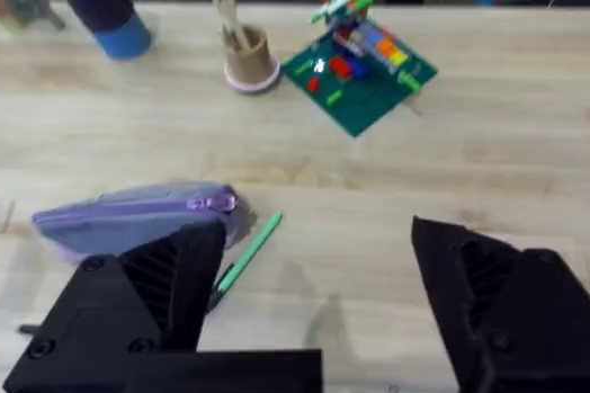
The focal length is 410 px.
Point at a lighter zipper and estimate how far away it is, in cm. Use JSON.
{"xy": [155, 206], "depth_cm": 42.3}
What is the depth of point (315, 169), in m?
0.527
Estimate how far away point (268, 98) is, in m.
0.577
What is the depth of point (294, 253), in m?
0.486
